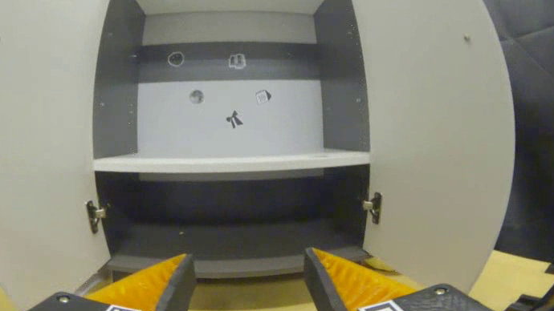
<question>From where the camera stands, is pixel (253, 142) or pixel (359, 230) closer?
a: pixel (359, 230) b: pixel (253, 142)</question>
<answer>a</answer>
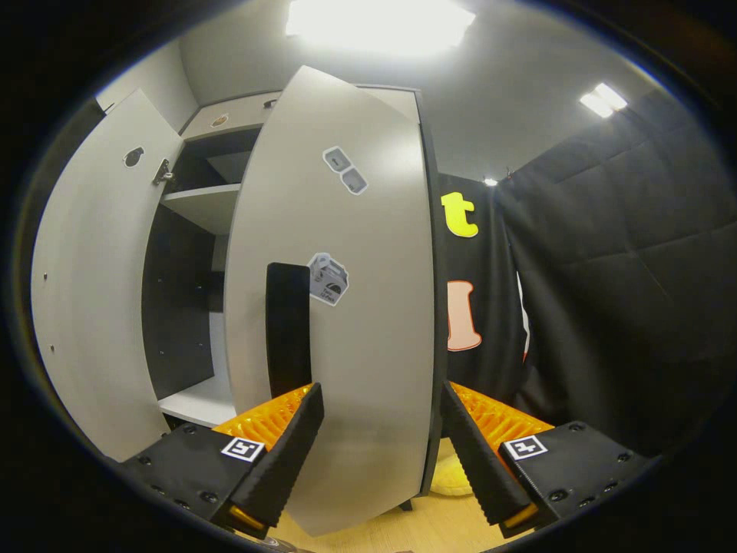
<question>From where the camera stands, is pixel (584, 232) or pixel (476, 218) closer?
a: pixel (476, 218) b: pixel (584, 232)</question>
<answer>b</answer>
